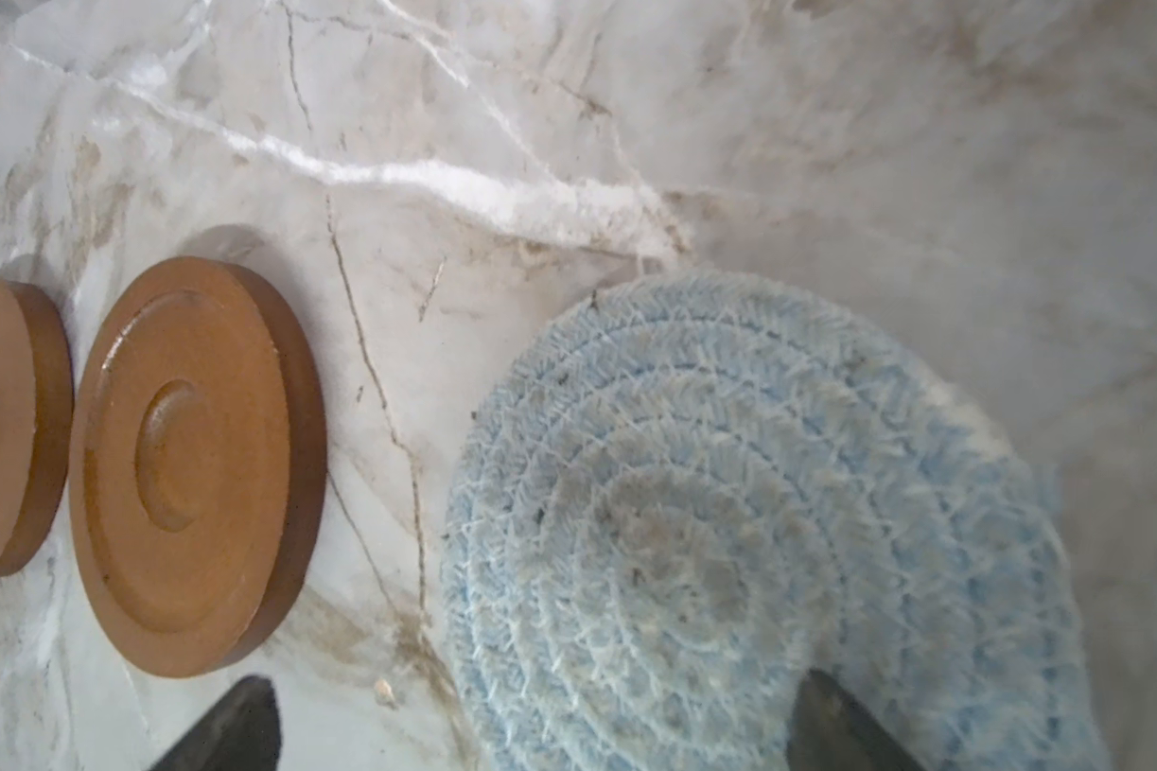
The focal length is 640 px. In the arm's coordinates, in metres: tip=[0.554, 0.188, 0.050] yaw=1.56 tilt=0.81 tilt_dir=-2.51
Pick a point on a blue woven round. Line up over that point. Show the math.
Blue woven round: pixel (740, 505)
Going straight down, the gripper lands at: (602, 668)
Offset right in the image ≈ 0.026 m
Offset up in the image ≈ 0.027 m
Image right, in the arm's axes = (cos(yaw), sin(yaw)) = (cos(1.56), sin(1.56)) = (0.011, 1.000)
Image up, in the arm's axes = (-sin(yaw), cos(yaw)) = (-1.000, 0.011)
Move = offset right · image right + offset up · image up = 0.026 · (0.011, 1.000) + 0.027 · (-1.000, 0.011) = (-0.027, 0.026) m
New position = tip + move = (0.554, 0.188) + (-0.027, 0.026) = (0.527, 0.214) m
Distance to move = √((-0.027)² + 0.026²) = 0.037 m
Lined up to begin with (within 0.02 m)? 0.037 ≥ 0.02, so no
